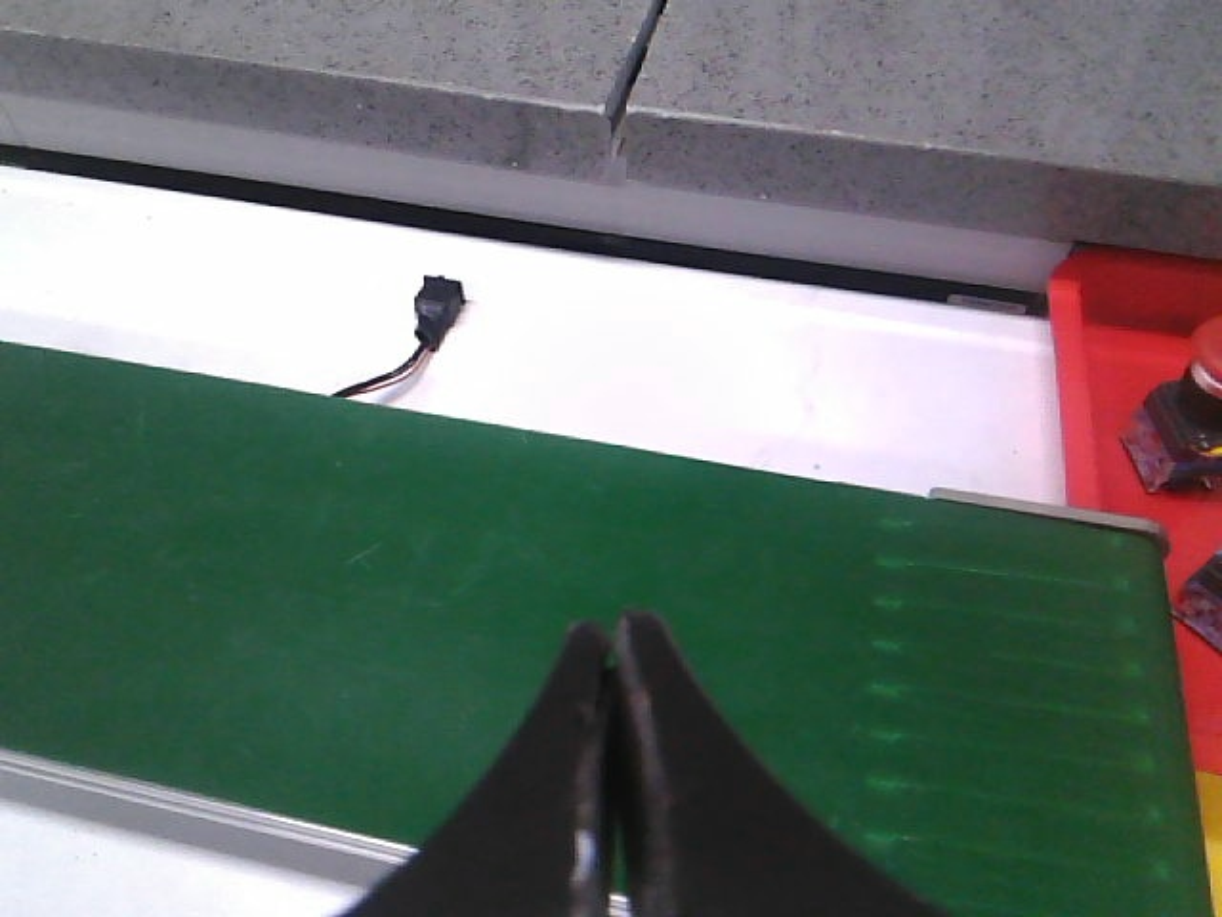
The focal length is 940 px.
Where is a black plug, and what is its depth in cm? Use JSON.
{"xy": [440, 300], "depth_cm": 47.1}
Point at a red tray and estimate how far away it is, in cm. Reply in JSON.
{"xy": [1127, 306], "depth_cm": 45.4}
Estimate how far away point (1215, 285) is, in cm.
43.1
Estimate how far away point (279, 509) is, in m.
0.33
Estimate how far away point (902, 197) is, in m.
0.43
